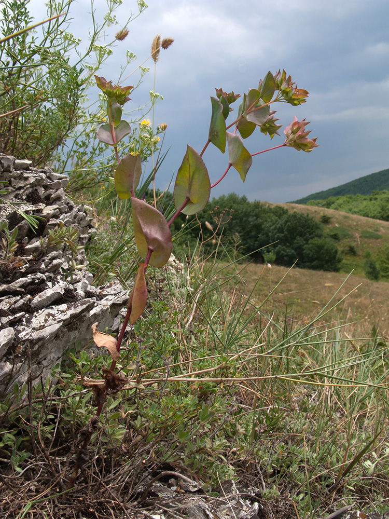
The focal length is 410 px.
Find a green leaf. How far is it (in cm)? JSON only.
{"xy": [192, 183], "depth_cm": 27.0}
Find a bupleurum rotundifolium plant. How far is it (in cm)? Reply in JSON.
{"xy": [183, 188], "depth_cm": 27.3}
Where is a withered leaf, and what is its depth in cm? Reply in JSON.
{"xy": [138, 295], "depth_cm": 25.6}
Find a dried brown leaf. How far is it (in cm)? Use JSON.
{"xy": [105, 341], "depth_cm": 26.4}
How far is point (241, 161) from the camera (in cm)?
28.1
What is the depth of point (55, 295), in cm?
38.9
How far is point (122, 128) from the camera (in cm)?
33.9
